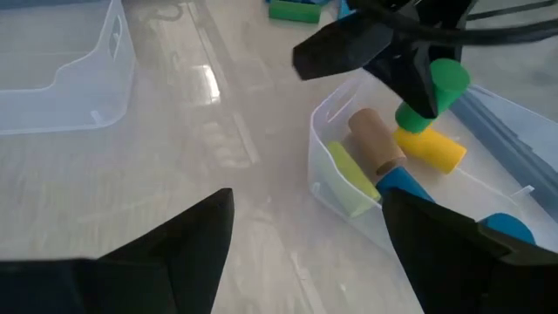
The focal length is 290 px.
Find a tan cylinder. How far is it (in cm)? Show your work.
Position in the image: (378, 146)
Edges: (357, 112), (393, 168)
Apparent size = sqrt((393 - 357)^2 + (168 - 112)^2) = 67 px
Real size: about 6.5 cm
Depth = focal length * real size / apparent size = 290 * 6.5 / 67 = 28.1 cm
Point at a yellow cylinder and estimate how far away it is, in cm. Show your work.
Position in the image: (427, 145)
Edges: (421, 158), (436, 132)
Apparent size = sqrt((436 - 421)^2 + (158 - 132)^2) = 30 px
Real size: about 2.8 cm
Depth = focal length * real size / apparent size = 290 * 2.8 / 30 = 27.1 cm
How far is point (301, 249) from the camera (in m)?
0.229
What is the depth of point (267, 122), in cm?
30.2
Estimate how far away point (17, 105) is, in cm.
24.4
